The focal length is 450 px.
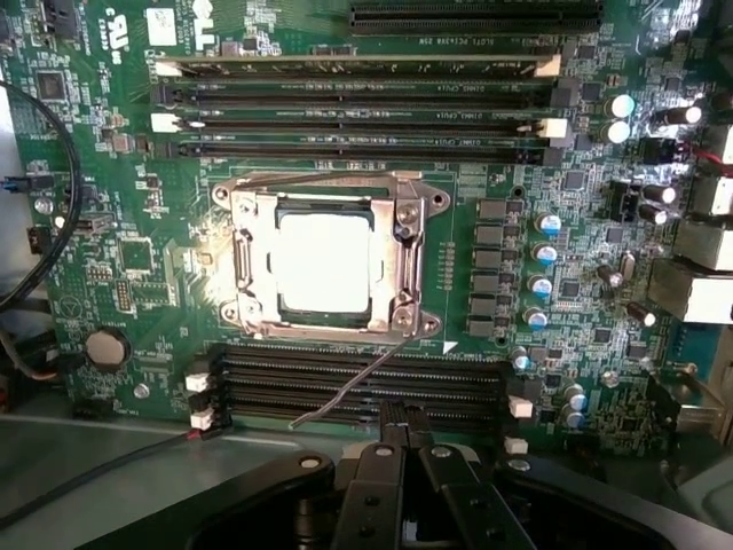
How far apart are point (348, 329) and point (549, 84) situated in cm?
12.8

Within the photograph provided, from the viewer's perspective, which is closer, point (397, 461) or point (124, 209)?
point (397, 461)

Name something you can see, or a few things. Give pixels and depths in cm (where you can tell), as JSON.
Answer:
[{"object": "cpu", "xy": [324, 261], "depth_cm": 19.2}, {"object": "thin wire lever", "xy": [363, 374]}]

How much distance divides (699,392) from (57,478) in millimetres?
277

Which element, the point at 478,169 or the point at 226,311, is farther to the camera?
the point at 226,311

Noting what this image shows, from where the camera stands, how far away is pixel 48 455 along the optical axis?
0.211 m

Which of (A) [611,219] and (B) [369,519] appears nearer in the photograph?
(B) [369,519]

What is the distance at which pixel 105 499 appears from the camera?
18.7cm

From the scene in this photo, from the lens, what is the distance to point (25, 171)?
205mm

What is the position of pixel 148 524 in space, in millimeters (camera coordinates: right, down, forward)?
(-38, 42, 77)

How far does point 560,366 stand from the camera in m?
0.203

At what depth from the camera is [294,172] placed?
0.190 meters

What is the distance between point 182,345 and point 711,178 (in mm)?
237

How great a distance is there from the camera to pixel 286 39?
177 millimetres

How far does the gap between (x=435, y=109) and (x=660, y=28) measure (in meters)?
0.084

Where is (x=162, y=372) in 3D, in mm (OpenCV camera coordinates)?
(-104, 47, 229)

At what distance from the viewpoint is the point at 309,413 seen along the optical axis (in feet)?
0.725

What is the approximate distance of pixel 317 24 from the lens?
17.4 cm
